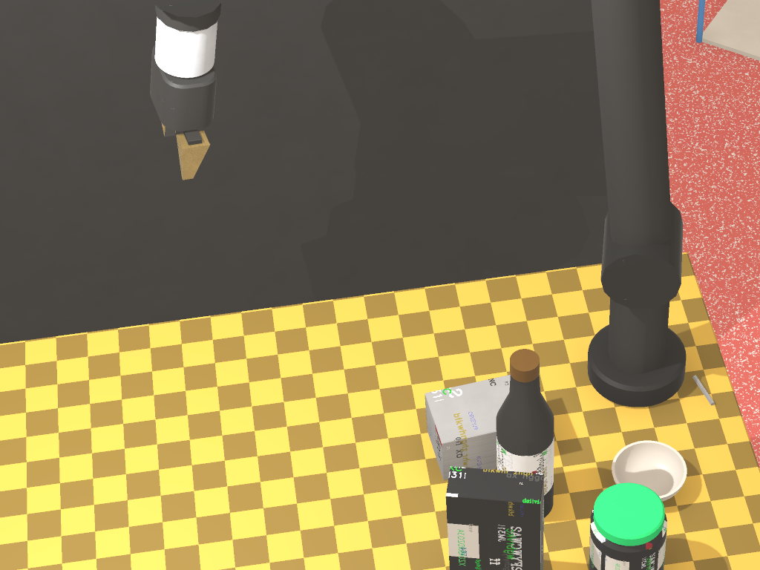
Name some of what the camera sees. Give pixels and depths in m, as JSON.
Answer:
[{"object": "bowl", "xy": [651, 467], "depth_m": 2.219}, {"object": "bottle", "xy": [526, 424], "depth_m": 2.073}]

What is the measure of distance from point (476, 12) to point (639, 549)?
2.503ft

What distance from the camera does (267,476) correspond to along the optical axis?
224.6cm

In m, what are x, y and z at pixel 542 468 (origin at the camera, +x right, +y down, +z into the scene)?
(0.170, 0.192, 2.122)

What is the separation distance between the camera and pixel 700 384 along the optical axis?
2.296 metres

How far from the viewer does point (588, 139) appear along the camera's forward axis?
267.2cm

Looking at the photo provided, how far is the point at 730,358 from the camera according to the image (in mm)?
3173

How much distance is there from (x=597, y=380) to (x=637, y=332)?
90 millimetres

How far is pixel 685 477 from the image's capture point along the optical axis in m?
2.179

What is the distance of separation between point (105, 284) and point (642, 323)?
2.785 ft

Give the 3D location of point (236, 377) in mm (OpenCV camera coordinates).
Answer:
(-166, 107, 2349)

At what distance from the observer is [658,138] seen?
2.032 metres

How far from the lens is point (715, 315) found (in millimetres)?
3237

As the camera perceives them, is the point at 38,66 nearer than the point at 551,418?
No

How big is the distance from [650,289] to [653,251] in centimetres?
5.1

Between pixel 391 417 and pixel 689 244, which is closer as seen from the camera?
pixel 391 417

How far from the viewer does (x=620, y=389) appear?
2.264 meters

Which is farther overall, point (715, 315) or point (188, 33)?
point (715, 315)
